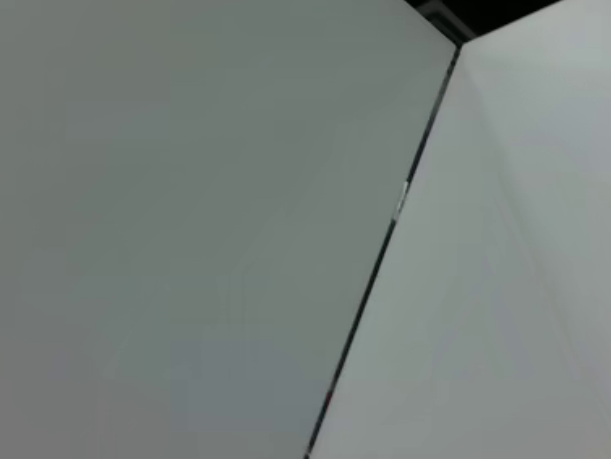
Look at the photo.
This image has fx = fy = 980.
I want to know how far the point at (60,450) is from the camera. I need it in metres. A rough figure will do.
Looks like 0.65 m.
I want to know how far the point at (26,17) is from the camera. I need it in metres. A rough figure will do.
Looks like 0.70 m.
I want to know how far the point at (600,180) is from the camera. I need it in metres. A rough figure will do.
Looks like 0.70 m.
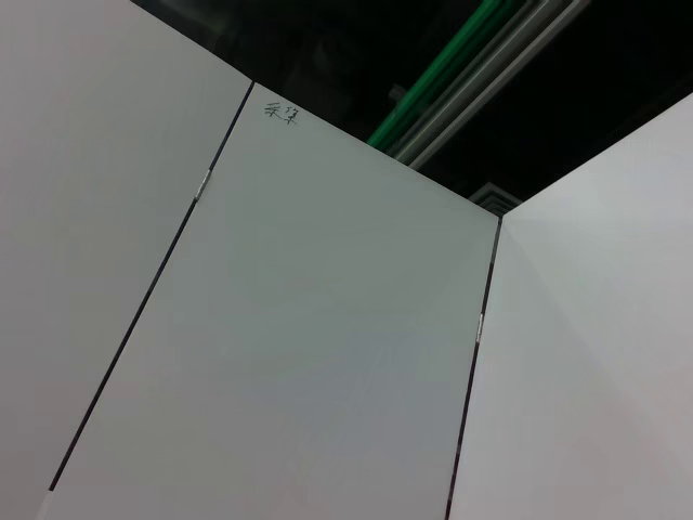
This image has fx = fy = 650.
I want to know how far the point at (342,451) is from the camera. I need it in metres. A rough figure will do.
Looks like 0.69 m.
I want to know how far the point at (441,25) is from the camera. I need it in metres. A rough figure will do.
Looks like 2.04 m.
I want to know how far the point at (515,260) is from the camera. I need it in metres. A rough figure will do.
Looks like 0.84 m.
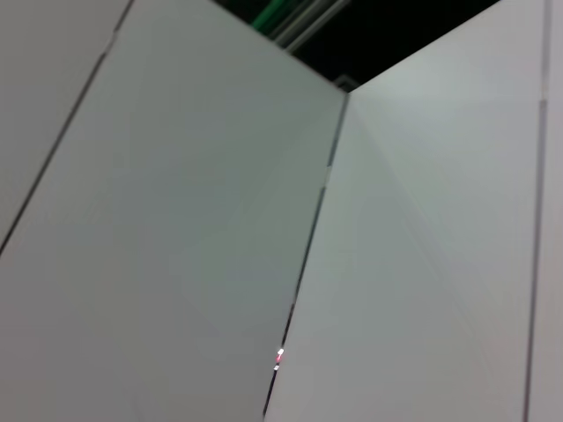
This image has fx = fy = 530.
I want to know how far the point at (252,174) is from the camera. I need it in metres. A rough figure will do.
Looks like 0.82 m.
I want to know how far the point at (241,70) is from the camera. I need it in metres. A rough figure will do.
Looks like 0.85 m.
I want to know how far the point at (71,335) is from the camera. I need it in metres. A rough figure will do.
Looks like 0.63 m.
